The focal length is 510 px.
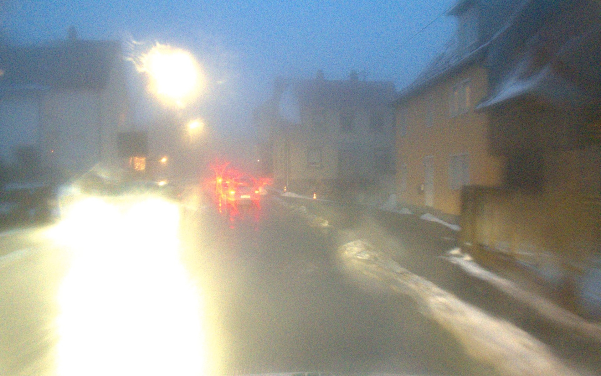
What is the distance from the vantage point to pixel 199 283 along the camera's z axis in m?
7.66

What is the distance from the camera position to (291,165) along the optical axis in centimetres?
3953

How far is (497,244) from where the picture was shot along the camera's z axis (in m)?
9.49

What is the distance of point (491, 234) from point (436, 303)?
3790mm

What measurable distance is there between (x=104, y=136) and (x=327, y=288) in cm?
3497

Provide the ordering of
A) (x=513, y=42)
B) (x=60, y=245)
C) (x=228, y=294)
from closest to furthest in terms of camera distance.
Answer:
(x=513, y=42) < (x=228, y=294) < (x=60, y=245)

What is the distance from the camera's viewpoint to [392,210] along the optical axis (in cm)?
2969

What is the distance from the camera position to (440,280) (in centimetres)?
824

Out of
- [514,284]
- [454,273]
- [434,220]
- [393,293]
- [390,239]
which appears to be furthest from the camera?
[434,220]

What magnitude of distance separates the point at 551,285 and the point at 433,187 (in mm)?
17122

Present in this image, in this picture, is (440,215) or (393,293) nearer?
(393,293)

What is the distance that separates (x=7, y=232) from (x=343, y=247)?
847cm

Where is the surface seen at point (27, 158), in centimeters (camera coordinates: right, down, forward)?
(-1600, -148, 2907)

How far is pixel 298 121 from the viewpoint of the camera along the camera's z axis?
131 ft

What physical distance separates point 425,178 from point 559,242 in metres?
17.8

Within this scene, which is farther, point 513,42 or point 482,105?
point 482,105

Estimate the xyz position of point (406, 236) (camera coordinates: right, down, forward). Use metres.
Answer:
(2.97, 1.45, 14.87)

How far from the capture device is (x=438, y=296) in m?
7.09

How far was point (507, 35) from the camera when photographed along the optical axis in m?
5.16

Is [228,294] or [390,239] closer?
[228,294]

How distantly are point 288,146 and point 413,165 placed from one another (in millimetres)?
14697

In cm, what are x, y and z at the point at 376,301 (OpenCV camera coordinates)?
(97, 152, 691)

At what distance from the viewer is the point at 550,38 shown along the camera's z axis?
5.52m
